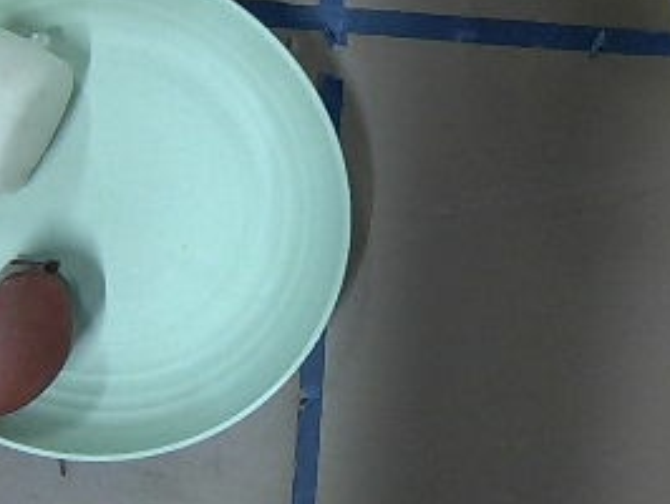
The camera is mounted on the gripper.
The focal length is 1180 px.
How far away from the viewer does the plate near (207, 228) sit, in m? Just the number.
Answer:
0.48
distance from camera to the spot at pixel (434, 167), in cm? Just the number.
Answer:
48
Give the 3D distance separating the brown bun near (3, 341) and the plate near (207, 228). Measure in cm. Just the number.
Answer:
9
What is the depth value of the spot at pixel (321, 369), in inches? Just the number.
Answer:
20
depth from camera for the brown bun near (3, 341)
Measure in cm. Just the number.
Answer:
45
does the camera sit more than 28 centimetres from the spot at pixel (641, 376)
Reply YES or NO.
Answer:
YES
